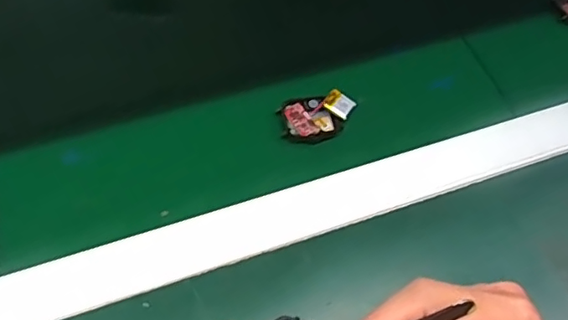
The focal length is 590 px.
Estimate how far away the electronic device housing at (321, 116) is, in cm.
46.0
